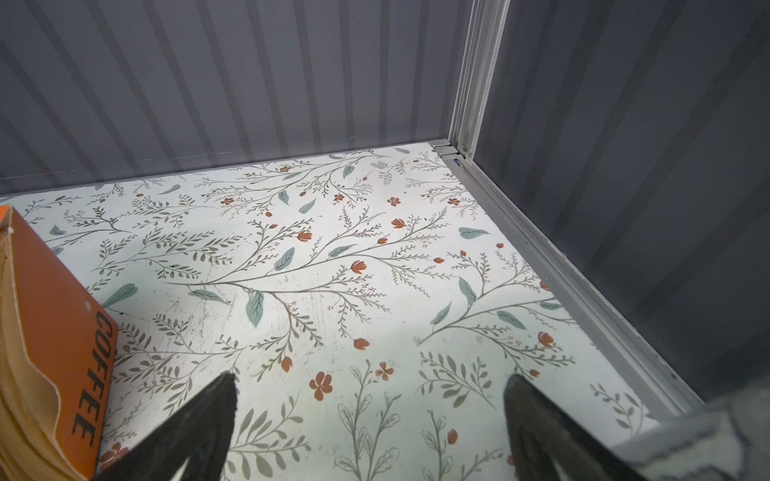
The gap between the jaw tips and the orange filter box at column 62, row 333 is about 18.8 cm.
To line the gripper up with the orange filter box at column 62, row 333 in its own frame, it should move 17.7 cm left and 3.0 cm down.
